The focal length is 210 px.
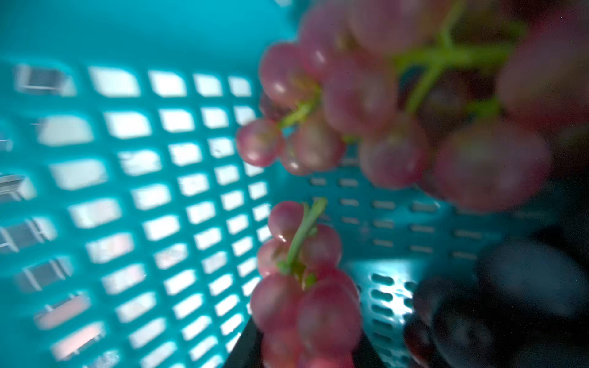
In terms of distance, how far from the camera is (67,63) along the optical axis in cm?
5.8

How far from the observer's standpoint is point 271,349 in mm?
69

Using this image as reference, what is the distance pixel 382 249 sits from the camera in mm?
102

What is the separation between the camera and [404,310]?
0.346 ft

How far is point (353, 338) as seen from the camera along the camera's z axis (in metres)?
0.063

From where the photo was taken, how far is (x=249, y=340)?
0.231 ft

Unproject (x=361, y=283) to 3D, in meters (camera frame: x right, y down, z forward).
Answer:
(0.036, 0.048, 0.113)

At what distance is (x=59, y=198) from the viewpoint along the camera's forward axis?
0.063 meters

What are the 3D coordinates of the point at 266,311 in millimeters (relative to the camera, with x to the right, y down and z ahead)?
(-10, 39, 72)

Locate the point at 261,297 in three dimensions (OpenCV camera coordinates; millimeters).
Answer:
(-12, 36, 74)

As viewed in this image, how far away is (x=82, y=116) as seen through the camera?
0.061 meters

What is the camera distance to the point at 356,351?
2.50 inches
